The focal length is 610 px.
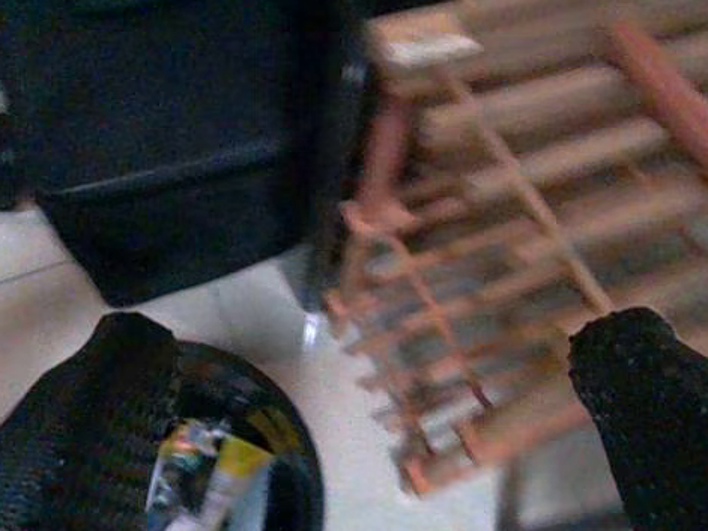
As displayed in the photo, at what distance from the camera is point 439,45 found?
1.102 ft

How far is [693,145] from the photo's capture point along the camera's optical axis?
320 mm

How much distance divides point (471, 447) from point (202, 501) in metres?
0.253

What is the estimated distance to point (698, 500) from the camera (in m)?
0.070

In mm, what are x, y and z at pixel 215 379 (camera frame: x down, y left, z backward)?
(95, 115, -506)

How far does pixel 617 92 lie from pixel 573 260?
0.117 m

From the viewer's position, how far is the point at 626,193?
0.315 m

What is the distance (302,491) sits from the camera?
501mm

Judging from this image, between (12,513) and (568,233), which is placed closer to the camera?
(12,513)

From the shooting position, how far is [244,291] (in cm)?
77.7

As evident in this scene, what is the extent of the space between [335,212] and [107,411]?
47.6 centimetres

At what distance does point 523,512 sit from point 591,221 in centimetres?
48.1

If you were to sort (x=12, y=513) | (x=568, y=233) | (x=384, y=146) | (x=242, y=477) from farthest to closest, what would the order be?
(x=242, y=477)
(x=384, y=146)
(x=568, y=233)
(x=12, y=513)

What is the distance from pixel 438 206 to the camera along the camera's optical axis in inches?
20.04

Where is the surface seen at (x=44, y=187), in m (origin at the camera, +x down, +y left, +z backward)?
(-0.068, 0.268, -0.525)

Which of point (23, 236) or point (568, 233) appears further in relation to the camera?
point (23, 236)

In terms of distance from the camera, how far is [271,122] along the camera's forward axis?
0.572 meters

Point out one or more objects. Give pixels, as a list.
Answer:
- wooden slatted rack (564, 191)
